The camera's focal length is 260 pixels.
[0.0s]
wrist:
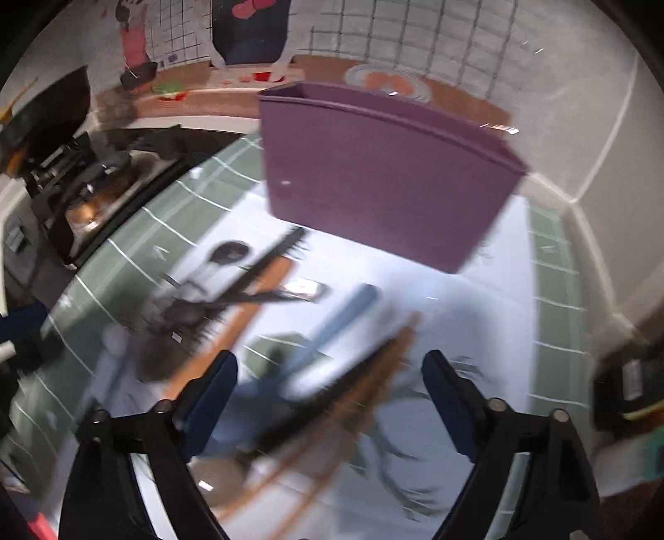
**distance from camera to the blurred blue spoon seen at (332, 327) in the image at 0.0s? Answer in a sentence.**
Relative to the camera, the blurred blue spoon seen at (332, 327) in the image at 0.0s sits at a depth of 16.6 centimeters.

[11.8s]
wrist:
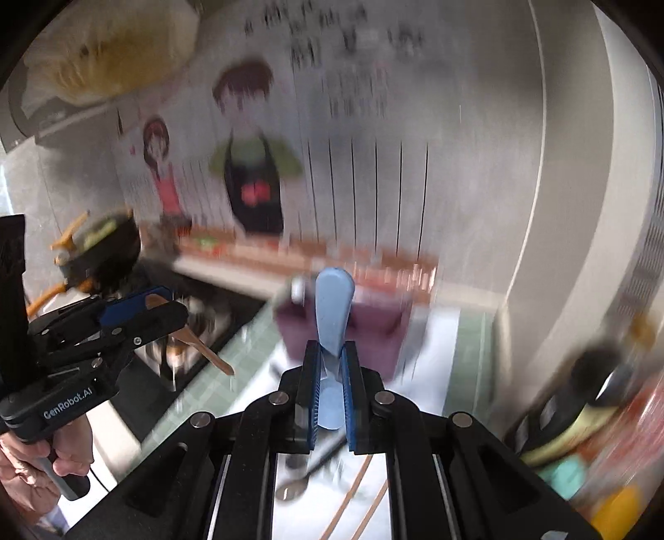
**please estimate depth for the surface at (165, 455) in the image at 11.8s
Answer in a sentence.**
The z-distance from the camera to the surface at (165, 455) in the image at 11.8s is 4.8 centimeters.

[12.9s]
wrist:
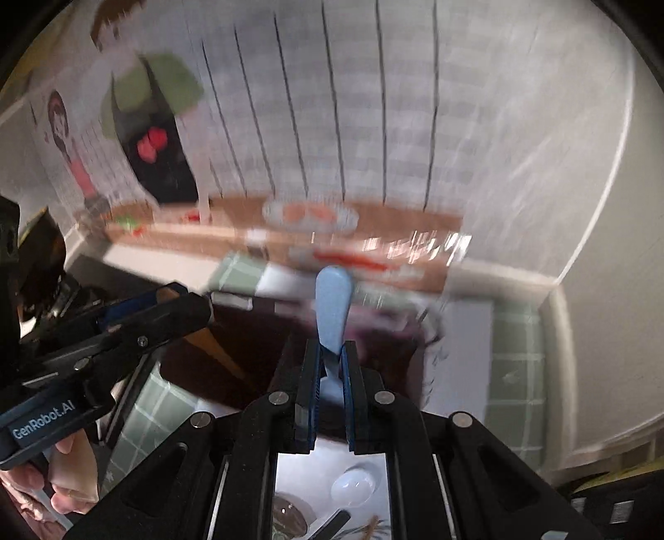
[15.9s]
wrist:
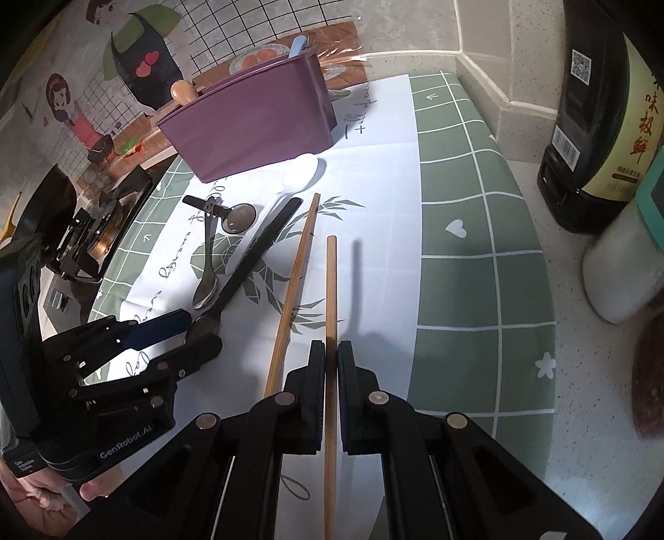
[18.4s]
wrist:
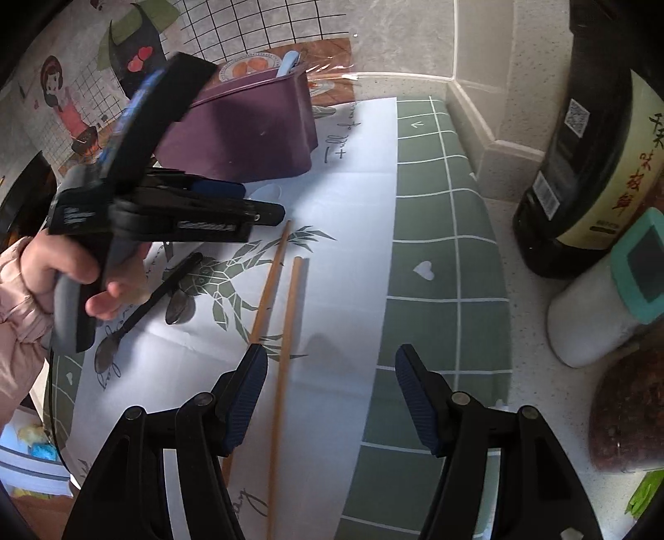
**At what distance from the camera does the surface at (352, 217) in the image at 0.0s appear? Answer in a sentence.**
The surface at (352, 217) in the image at 0.0s sits 18.9 centimeters from the camera.

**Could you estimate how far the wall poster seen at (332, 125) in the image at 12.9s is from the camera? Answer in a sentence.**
Along the camera's viewing axis, the wall poster seen at (332, 125) in the image at 12.9s is 19.2 centimeters out.

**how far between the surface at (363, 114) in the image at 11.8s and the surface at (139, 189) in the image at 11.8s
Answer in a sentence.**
The vector from the surface at (363, 114) in the image at 11.8s to the surface at (139, 189) in the image at 11.8s has a length of 89.0 centimeters.

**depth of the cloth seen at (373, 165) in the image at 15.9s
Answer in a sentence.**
The cloth seen at (373, 165) in the image at 15.9s sits 20.9 centimeters from the camera.

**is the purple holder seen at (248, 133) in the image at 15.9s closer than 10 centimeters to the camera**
No

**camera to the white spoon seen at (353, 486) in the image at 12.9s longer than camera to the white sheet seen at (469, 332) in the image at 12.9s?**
No

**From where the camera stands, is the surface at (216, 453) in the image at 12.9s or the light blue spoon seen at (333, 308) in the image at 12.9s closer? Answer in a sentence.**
Measured from the camera, the closer of the surface at (216, 453) in the image at 12.9s and the light blue spoon seen at (333, 308) in the image at 12.9s is the surface at (216, 453) in the image at 12.9s.

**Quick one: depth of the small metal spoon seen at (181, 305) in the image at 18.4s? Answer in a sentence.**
The small metal spoon seen at (181, 305) in the image at 18.4s sits 19.0 centimeters from the camera.

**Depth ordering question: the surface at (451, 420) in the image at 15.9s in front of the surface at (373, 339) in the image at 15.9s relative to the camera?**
Yes

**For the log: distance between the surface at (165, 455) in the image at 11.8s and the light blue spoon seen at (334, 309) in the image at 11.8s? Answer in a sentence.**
The straight-line distance between the surface at (165, 455) in the image at 11.8s and the light blue spoon seen at (334, 309) in the image at 11.8s is 8.1 centimeters.

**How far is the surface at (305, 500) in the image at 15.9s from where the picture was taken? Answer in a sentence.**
From the lens, the surface at (305, 500) in the image at 15.9s is about 10.5 centimeters away.

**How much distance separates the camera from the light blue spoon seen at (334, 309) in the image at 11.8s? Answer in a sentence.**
The light blue spoon seen at (334, 309) in the image at 11.8s appears at a camera distance of 10.2 centimeters.

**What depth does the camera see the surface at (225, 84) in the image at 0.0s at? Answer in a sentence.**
Relative to the camera, the surface at (225, 84) in the image at 0.0s sits at a depth of 32.5 centimeters.

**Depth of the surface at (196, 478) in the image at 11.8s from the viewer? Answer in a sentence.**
The surface at (196, 478) in the image at 11.8s sits 4.3 centimeters from the camera.

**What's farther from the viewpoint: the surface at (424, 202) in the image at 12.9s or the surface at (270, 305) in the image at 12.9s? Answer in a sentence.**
Between the surface at (424, 202) in the image at 12.9s and the surface at (270, 305) in the image at 12.9s, the one lying at greater depth is the surface at (424, 202) in the image at 12.9s.

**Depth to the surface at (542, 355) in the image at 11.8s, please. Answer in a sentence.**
The distance between the lens and the surface at (542, 355) in the image at 11.8s is 22.0 centimeters.

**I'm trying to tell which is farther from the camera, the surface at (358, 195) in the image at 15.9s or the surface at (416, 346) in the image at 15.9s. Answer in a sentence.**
Depth comparison of the surface at (358, 195) in the image at 15.9s and the surface at (416, 346) in the image at 15.9s: the farther is the surface at (358, 195) in the image at 15.9s.

